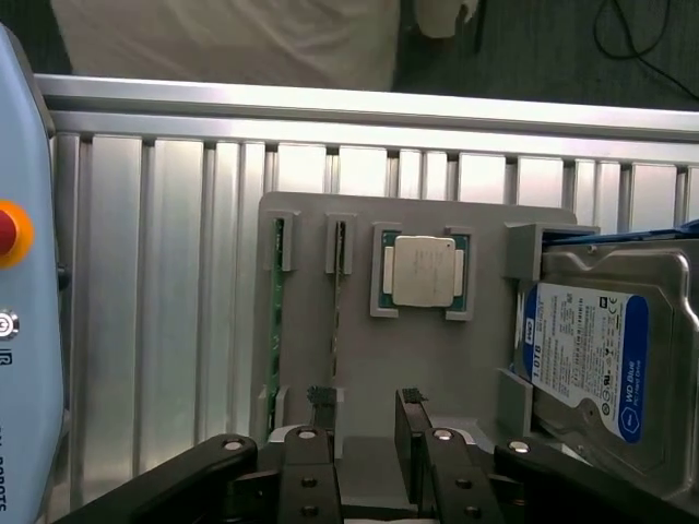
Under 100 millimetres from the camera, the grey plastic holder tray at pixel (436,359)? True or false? False
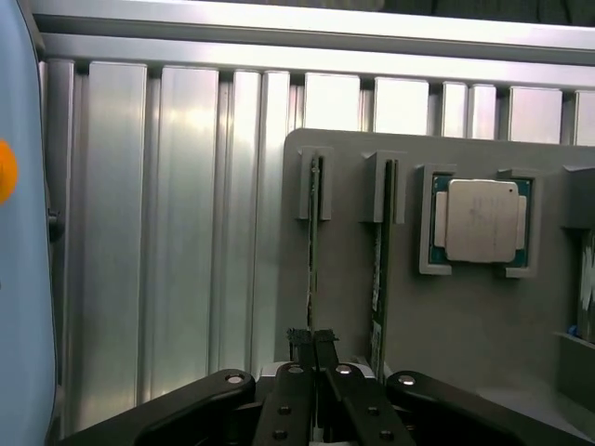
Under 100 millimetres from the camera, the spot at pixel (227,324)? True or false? False
